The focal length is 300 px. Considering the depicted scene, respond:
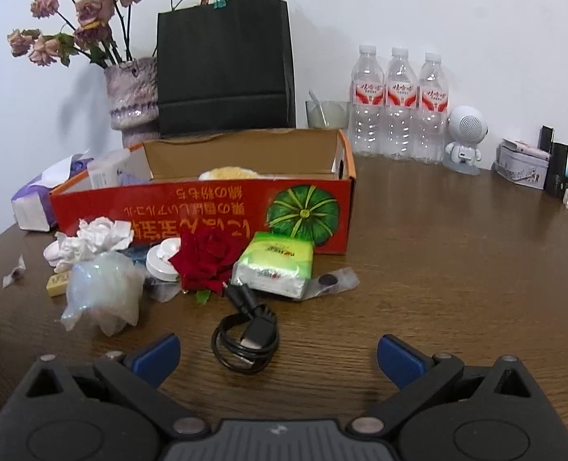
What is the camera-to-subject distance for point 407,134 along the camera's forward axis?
531 millimetres

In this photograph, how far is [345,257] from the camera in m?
0.260

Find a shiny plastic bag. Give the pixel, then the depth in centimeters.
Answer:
[100, 292], 15.6 centimeters

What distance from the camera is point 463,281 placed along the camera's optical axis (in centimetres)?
22.2

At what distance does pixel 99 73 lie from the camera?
0.622 meters

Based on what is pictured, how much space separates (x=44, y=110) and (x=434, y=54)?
1.068 m

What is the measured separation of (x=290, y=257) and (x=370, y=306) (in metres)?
0.066

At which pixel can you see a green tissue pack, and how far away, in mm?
(276, 266), 197 mm

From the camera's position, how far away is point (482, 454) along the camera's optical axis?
0.117 feet

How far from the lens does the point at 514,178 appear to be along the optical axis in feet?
1.547

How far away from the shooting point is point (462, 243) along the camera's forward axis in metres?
0.277

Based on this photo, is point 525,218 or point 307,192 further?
point 525,218

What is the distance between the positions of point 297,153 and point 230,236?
0.739 feet

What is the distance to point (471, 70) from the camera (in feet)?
1.537

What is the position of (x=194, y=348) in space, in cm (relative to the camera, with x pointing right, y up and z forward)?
(-5.6, -7.3, 17.4)

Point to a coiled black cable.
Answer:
[247, 340]

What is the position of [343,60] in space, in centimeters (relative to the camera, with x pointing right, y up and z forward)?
(11.6, 34.1, 52.9)

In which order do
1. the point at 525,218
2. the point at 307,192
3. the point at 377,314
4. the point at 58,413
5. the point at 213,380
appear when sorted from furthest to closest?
the point at 525,218 → the point at 307,192 → the point at 377,314 → the point at 213,380 → the point at 58,413

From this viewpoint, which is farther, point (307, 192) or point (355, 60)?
point (355, 60)

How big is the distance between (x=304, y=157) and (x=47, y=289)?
373 mm

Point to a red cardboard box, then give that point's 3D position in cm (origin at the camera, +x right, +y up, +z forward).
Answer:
(205, 211), at (-6.6, 1.7, 25.4)
